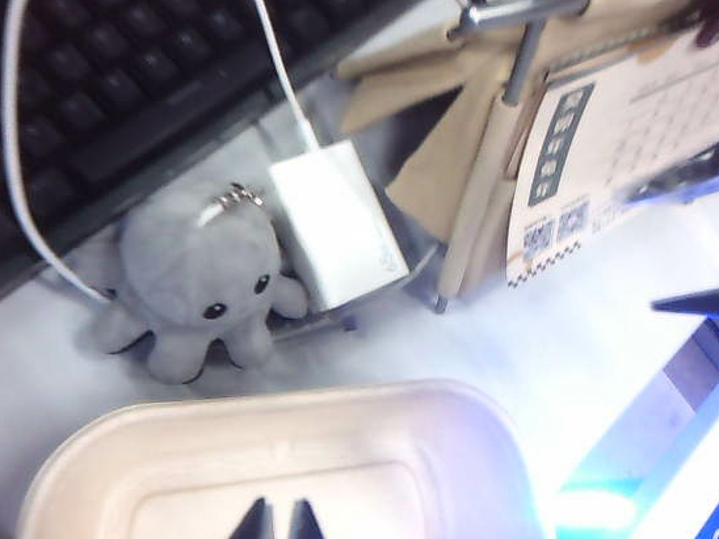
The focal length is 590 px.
end effector lateral offset to the keyboard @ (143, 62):
0.08 metres to the left
the keyboard forward separation from fingertips along the gripper's axis:
0.20 metres
the keyboard vertical offset from gripper line, tool frame:
0.03 metres up
